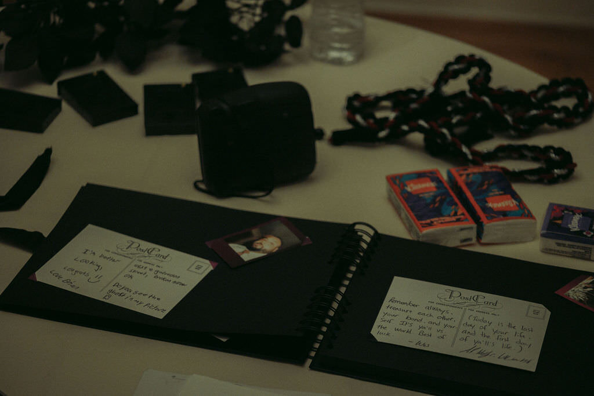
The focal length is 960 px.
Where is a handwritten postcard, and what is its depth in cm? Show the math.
Location: (125, 271)
Opposite edges: (41, 267), (201, 279)
Size in pixels = √((201 − 41)² + (279 − 267)²) = 160 px
True size ≈ 13.6 cm
Depth = focal length × true size / size in pixels = 960 × 13.6 / 160 = 81.6 cm
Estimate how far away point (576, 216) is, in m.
0.874
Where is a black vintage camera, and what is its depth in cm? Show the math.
Location: (255, 139)
Opposite edges: (195, 184), (310, 105)
Size in pixels = √((310 − 195)² + (184 − 105)²) = 140 px
True size ≈ 13.0 cm
Depth = focal length × true size / size in pixels = 960 × 13.0 / 140 = 89.1 cm
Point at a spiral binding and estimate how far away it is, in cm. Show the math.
Location: (338, 283)
Opposite edges: (311, 355), (366, 224)
Size in pixels = √((366 − 311)² + (355 − 224)²) = 142 px
True size ≈ 12.1 cm
Depth = focal length × true size / size in pixels = 960 × 12.1 / 142 = 81.8 cm
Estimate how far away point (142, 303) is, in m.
0.785
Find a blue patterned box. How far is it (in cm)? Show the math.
Location: (430, 208)
Opposite edges: (389, 175), (471, 243)
Size in pixels = √((471 − 389)² + (243 − 175)²) = 107 px
True size ≈ 9.7 cm
Depth = focal length × true size / size in pixels = 960 × 9.7 / 107 = 87.0 cm
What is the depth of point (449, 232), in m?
0.855
